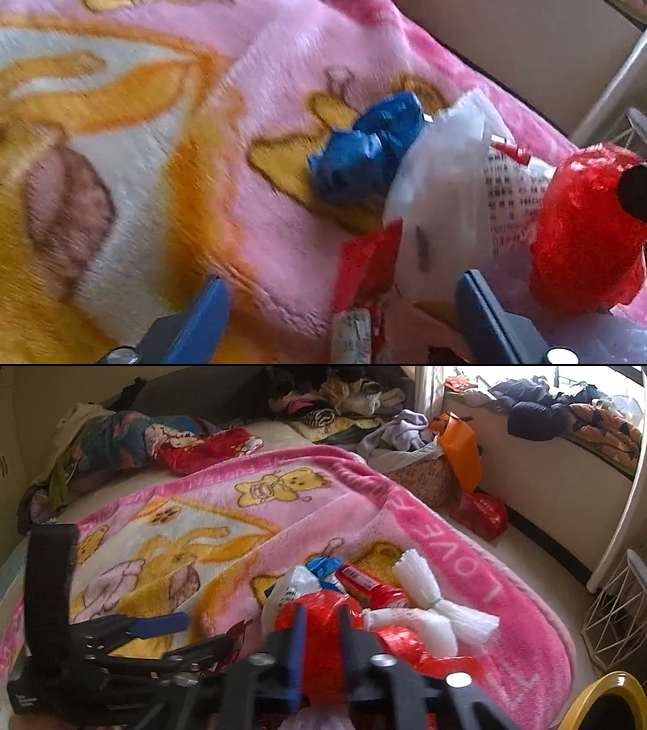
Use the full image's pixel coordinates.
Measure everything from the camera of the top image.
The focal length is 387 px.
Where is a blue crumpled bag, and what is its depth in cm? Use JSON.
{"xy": [369, 157], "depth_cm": 18.2}
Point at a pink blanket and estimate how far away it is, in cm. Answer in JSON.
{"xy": [24, 163], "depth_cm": 14.4}
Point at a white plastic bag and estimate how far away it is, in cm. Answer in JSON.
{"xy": [462, 188], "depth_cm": 14.5}
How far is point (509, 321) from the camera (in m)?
0.087
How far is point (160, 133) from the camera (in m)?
0.198
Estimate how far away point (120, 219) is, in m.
0.148
